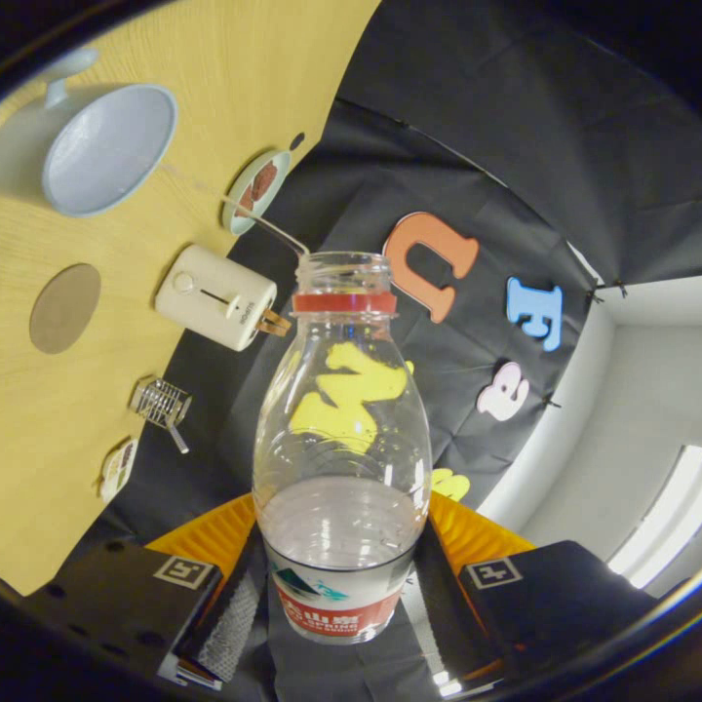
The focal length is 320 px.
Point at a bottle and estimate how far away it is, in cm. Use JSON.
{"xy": [343, 449], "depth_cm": 8.7}
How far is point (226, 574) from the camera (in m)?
0.069
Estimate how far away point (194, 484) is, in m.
0.817
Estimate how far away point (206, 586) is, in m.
0.056
